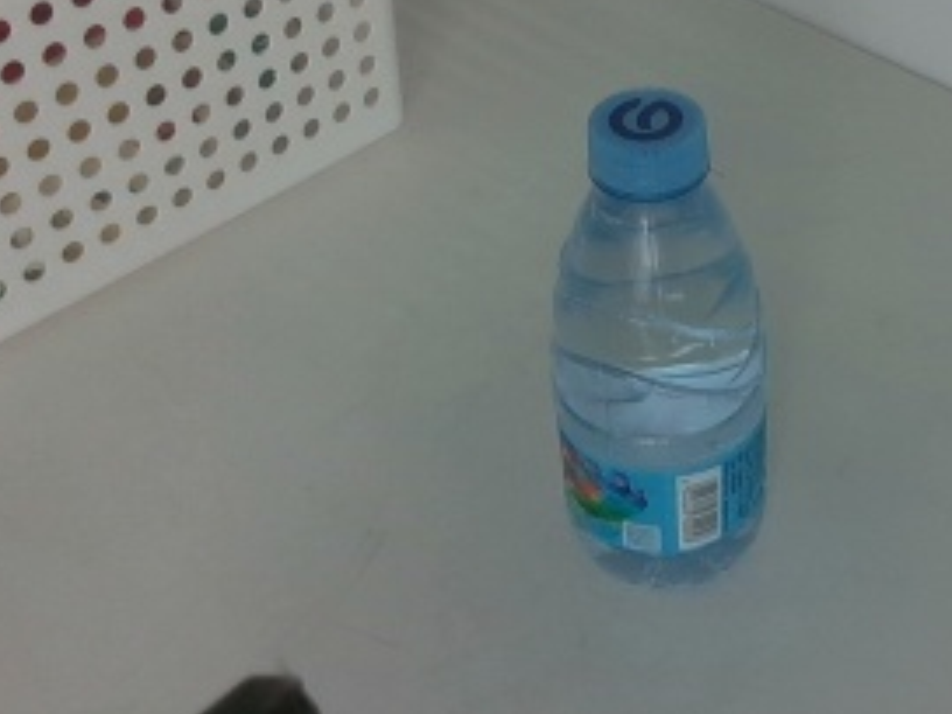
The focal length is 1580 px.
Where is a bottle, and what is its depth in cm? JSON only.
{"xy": [659, 344], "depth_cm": 43.6}
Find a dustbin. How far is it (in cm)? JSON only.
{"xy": [43, 82], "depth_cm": 54.5}
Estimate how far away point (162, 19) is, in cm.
56.8
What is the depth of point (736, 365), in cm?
45.1
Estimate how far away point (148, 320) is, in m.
0.61
